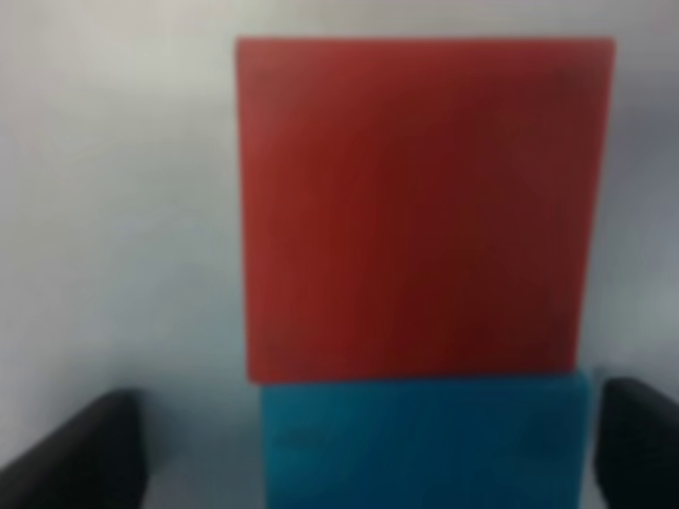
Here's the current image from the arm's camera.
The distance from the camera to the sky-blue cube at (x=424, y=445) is 4.4 in.
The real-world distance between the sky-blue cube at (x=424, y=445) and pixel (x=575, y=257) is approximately 1.6 in.
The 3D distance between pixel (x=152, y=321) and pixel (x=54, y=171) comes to 1.2 in.
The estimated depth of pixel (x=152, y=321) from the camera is 4.5 in.
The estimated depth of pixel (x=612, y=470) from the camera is 4.4 in.
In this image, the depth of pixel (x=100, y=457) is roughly 4.0 in.
